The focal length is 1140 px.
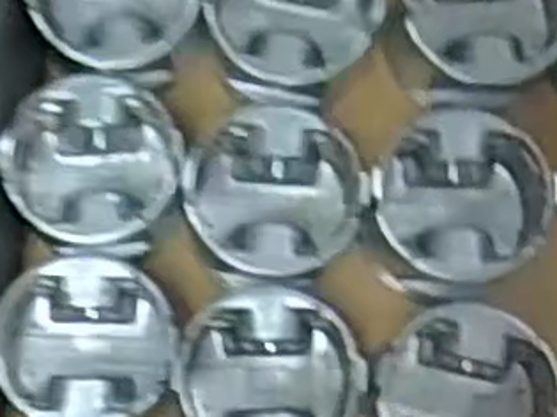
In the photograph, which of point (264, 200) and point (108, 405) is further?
point (264, 200)

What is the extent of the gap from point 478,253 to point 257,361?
0.143m

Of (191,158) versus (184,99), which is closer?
(191,158)

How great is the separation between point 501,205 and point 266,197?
14.2 centimetres

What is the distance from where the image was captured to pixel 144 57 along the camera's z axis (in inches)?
26.98

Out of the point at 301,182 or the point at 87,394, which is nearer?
the point at 87,394

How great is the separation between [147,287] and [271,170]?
11.0 cm

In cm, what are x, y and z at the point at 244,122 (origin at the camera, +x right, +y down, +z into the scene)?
(-2.0, -5.0, 67.5)

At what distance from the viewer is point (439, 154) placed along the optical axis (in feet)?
2.261

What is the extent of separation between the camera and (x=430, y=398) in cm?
70.2

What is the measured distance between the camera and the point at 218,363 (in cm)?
67.4

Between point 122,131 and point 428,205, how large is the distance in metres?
0.194

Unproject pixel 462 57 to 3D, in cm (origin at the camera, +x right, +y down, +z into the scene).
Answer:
(11.1, -9.2, 71.3)

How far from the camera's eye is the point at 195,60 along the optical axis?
737 millimetres

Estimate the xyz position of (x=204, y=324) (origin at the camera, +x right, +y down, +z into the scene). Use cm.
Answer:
(-4.3, 6.7, 65.3)

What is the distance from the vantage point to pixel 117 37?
686 mm

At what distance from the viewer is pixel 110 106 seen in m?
0.676

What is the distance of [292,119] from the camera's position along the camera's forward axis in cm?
66.6

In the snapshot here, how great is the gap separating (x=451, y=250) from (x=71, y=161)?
23.5 cm

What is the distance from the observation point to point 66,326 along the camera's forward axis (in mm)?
678

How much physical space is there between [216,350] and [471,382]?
158 millimetres
